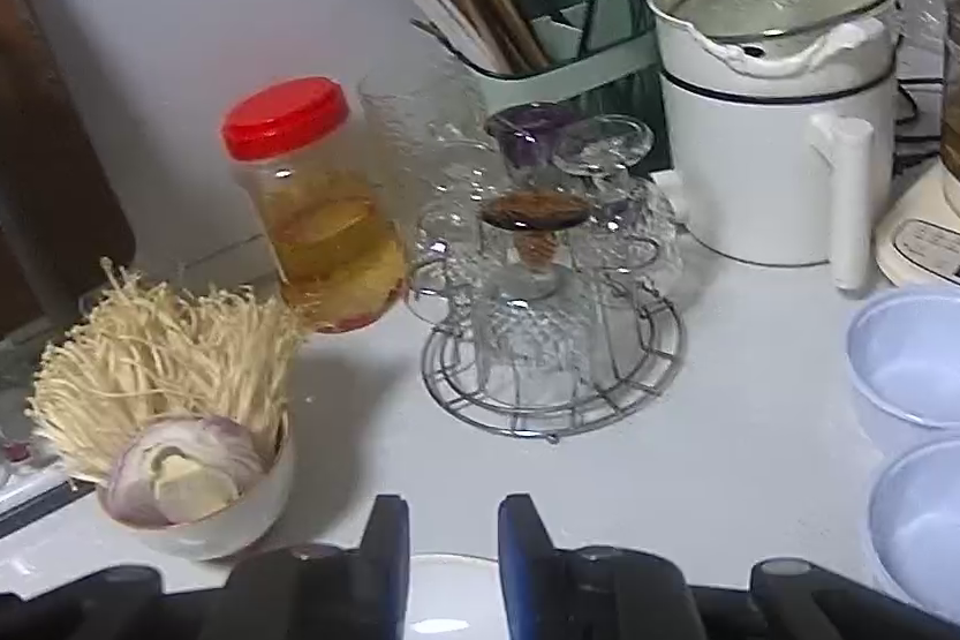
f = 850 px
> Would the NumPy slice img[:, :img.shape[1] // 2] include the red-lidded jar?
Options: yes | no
yes
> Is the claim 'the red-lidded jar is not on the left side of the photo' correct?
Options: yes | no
no
